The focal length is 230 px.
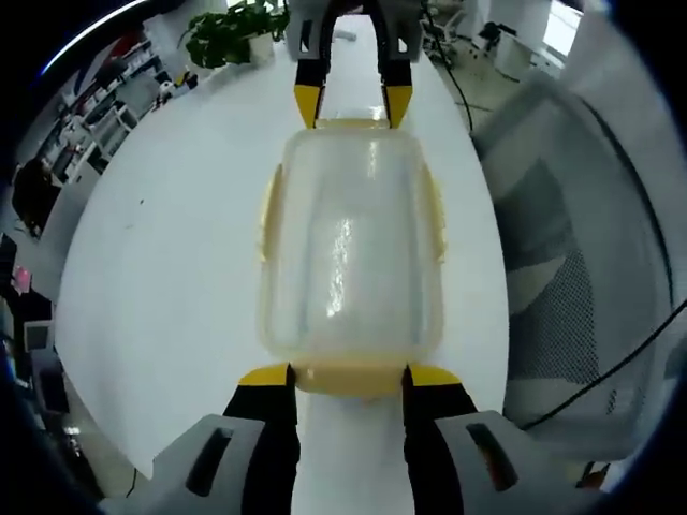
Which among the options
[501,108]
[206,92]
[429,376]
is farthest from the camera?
[206,92]

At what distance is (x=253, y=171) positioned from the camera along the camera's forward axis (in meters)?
0.287

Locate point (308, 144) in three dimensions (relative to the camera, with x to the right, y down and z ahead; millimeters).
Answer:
(-35, -98, 175)

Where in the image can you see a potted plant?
(231, 32)

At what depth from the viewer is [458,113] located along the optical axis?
0.315 metres

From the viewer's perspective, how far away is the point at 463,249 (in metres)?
0.222

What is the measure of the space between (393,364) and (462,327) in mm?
115

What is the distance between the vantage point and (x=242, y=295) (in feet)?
0.725

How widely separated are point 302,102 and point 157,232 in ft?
1.011

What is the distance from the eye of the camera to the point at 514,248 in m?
0.232

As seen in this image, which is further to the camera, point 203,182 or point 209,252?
point 203,182

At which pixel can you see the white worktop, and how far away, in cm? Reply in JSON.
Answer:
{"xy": [161, 268], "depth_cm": 24.3}

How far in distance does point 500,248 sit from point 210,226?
1.176 feet

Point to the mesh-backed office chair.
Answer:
[558,279]

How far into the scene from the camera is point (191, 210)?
0.274 m

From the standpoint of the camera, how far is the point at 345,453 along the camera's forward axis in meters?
0.156

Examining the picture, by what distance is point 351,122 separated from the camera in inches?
6.72

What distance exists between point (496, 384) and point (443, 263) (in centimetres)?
14.1

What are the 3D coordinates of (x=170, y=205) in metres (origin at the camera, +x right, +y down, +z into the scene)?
(-0.299, -0.089, 0.286)

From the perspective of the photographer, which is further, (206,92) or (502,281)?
(206,92)
